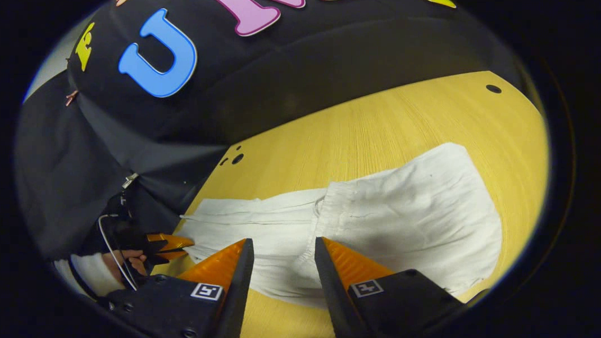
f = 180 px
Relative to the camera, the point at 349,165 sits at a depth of 0.33m.
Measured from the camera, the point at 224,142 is 0.68m away.
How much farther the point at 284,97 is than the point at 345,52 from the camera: 0.14m.
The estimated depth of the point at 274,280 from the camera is 0.20m.
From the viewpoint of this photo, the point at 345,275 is 0.09m away.
